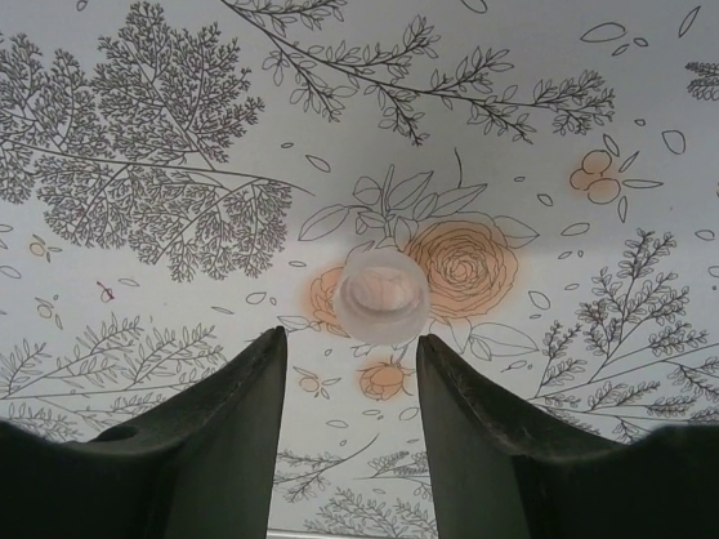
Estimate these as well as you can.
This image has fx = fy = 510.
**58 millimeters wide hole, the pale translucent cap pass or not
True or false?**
true

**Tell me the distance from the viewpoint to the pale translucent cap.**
Maybe 183 millimeters.

